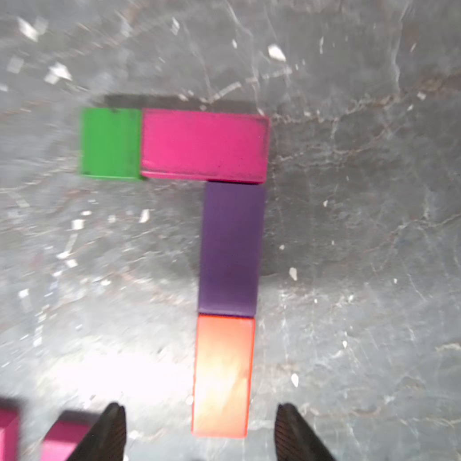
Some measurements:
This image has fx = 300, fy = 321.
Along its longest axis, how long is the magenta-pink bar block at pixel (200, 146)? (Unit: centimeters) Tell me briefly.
Maybe 6.0 cm.

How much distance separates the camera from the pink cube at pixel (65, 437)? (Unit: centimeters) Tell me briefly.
Maybe 16.3 cm.

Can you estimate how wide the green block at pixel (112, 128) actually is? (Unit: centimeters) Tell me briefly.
Maybe 2.9 cm.

